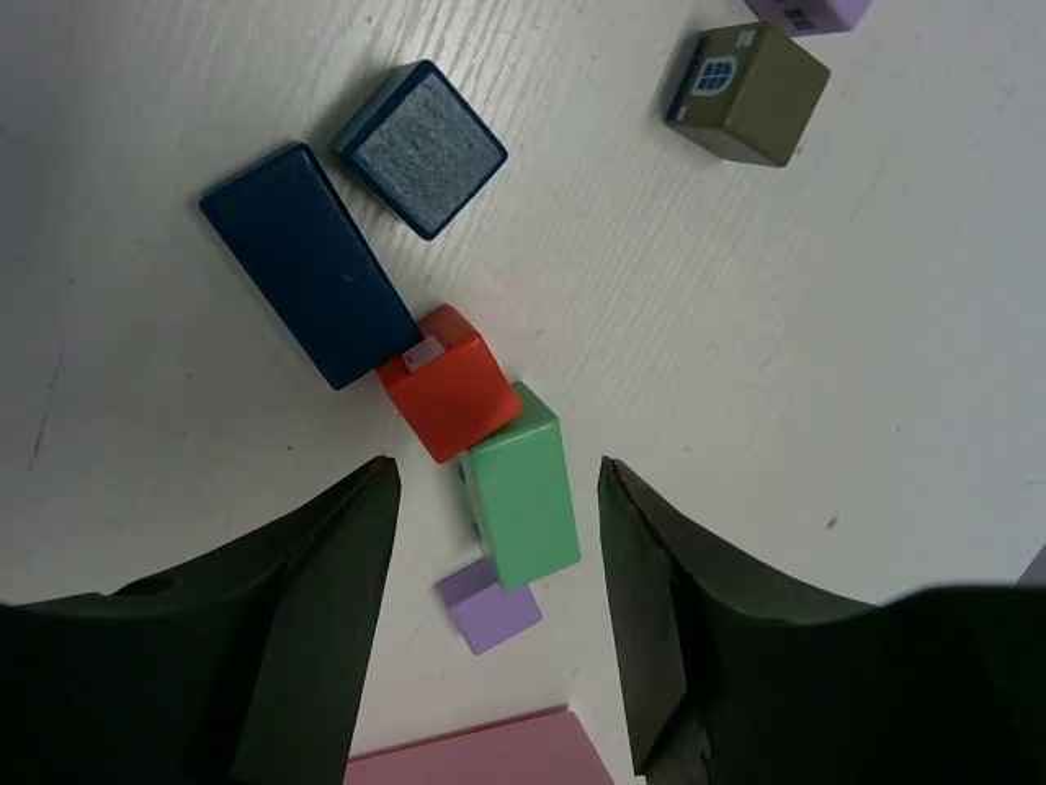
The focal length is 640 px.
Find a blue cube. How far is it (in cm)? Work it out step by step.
Location: (415, 146)
Opposite edges: (376, 193), (465, 100)
Apparent span = √((465 − 376)² + (193 − 100)²) = 129 px
Real span ≈ 3.0 cm
Depth = focal length × real span ÷ apparent span = 640 × 3.0 ÷ 129 = 14.9 cm
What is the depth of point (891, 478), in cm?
32.3
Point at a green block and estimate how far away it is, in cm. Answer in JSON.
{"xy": [517, 483], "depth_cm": 19.7}
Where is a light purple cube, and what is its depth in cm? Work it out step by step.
Location: (487, 614)
Opposite edges: (470, 566), (509, 637)
Apparent span = √((509 − 470)² + (637 − 566)²) = 81 px
Real span ≈ 3.1 cm
Depth = focal length × real span ÷ apparent span = 640 × 3.1 ÷ 81 = 24.5 cm
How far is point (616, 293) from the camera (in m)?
0.22
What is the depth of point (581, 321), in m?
0.22
